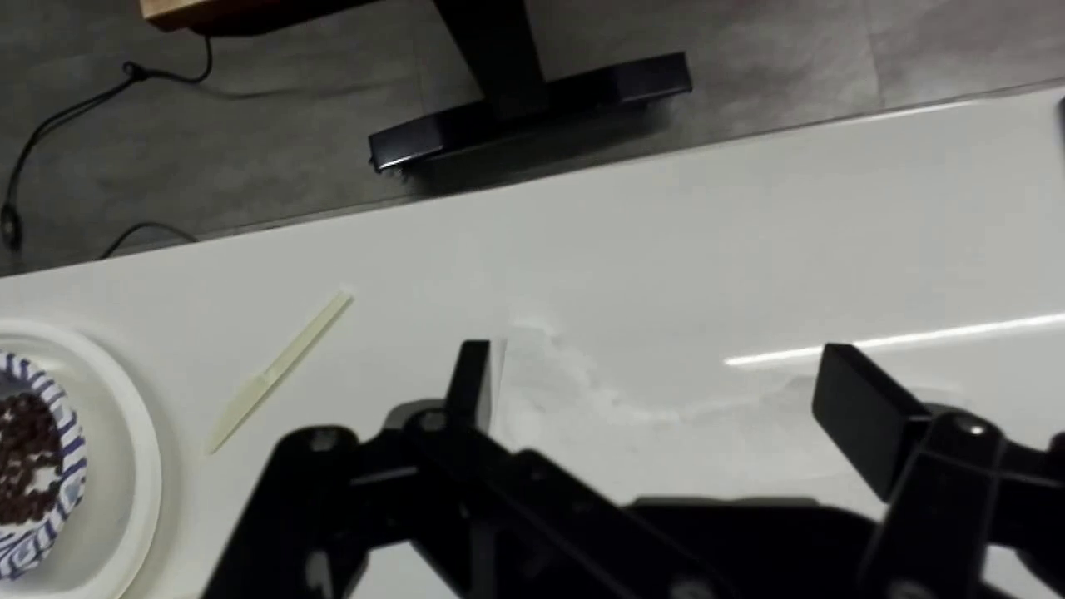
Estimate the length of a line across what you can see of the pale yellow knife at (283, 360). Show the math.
Physical size ≈ 14.4 cm
Edge pixels: (209, 442), (347, 292)
Apparent size = √((347 − 209)² + (442 − 292)²) = 204 px
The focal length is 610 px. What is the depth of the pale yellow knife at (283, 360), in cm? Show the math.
Distance = focal length × physical size / apparent size = 610 × 14.4 / 204 = 43.1 cm
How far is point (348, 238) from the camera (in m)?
0.422
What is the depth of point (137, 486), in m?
0.417
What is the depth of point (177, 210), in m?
1.350
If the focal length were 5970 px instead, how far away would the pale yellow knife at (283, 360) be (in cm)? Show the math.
Distance = focal length × physical size / apparent size = 5970 × 14.4 / 204 = 421.4 cm
